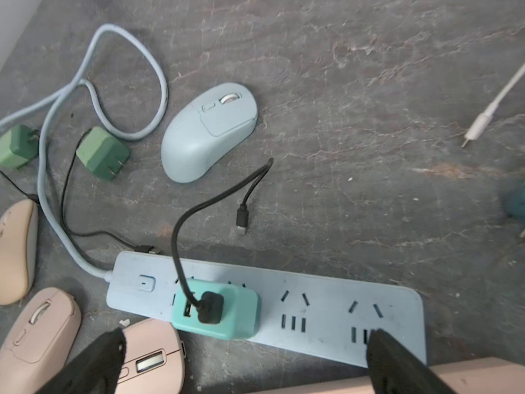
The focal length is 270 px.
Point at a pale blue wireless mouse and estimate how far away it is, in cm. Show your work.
Position in the image: (214, 122)
Edges: (163, 167), (250, 92)
Size in pixels = sqrt((250 - 163)^2 + (167 - 92)^2) = 115 px
Real size ≈ 10.7 cm
Depth = focal length * real size / size in pixels = 270 * 10.7 / 115 = 25.1 cm
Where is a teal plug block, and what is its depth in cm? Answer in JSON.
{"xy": [238, 326], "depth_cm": 14.3}
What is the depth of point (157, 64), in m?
0.324
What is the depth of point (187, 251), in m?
0.245
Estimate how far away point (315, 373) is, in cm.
18.2
